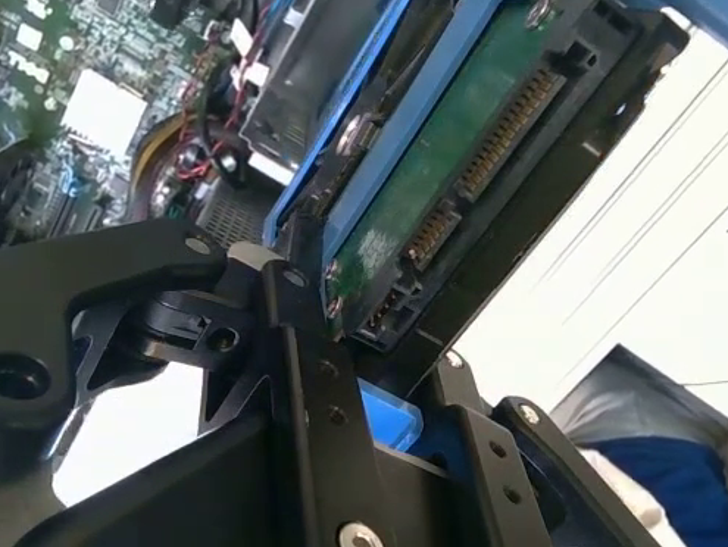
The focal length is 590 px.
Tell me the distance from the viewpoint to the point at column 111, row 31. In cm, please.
38.0cm
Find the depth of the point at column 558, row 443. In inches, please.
4.5in
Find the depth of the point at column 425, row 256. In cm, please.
11.2cm
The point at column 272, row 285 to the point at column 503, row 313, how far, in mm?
451mm
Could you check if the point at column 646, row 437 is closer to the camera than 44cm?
no
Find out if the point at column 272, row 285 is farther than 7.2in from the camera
no
